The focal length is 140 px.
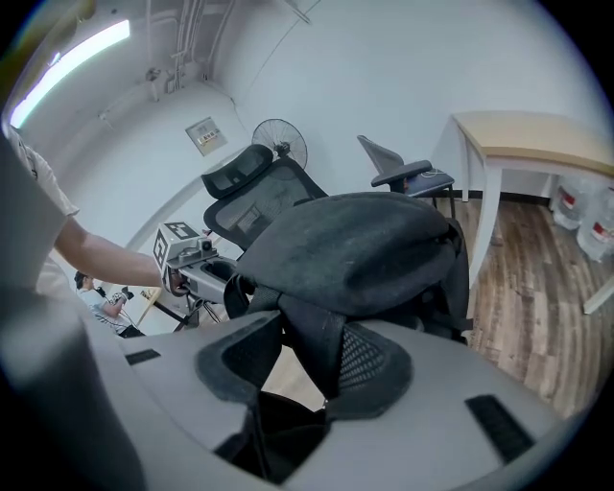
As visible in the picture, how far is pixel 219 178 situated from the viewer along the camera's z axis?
52.4cm

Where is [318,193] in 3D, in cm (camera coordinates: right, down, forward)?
(4.8, -23.1, 67.5)

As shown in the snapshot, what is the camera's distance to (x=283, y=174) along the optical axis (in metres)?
0.656

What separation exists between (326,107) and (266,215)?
1.486 meters

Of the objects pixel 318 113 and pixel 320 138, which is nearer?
pixel 318 113

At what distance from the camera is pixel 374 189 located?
161.5 centimetres

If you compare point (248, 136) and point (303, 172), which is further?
point (248, 136)

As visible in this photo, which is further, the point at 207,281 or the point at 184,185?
the point at 184,185

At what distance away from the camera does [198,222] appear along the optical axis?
6.104ft

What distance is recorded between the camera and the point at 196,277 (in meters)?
0.169

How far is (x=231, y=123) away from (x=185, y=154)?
3.029 ft

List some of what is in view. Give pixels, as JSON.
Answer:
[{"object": "bag", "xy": [355, 241]}]

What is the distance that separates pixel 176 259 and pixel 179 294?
0.218ft

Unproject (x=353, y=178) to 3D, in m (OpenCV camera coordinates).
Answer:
(0.576, -0.791, 1.703)

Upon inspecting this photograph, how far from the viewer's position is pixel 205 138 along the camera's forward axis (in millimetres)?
1652

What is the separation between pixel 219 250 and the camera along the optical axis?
219.7 centimetres

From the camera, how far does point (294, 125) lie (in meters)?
1.581

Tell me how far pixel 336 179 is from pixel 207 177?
171.3cm
